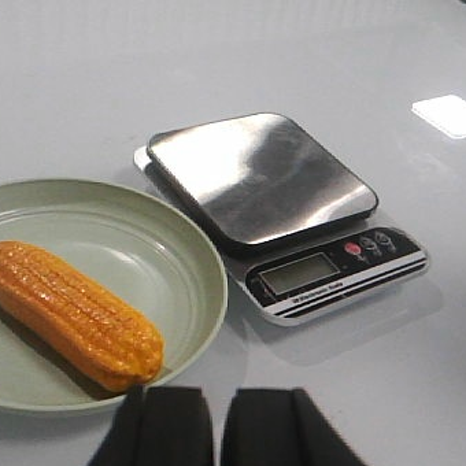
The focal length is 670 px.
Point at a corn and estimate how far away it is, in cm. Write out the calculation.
Position in the image: (100, 333)
Edge pixels: (46, 342), (91, 278)
Size in pixels = sqrt((91 - 46)^2 + (342 - 278)^2) = 78 px
Real size: about 4.3 cm
Distance = focal length * real size / size in pixels = 670 * 4.3 / 78 = 36.9 cm
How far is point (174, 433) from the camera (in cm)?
9.8
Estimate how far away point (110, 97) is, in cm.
62.2
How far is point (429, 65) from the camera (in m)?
0.782
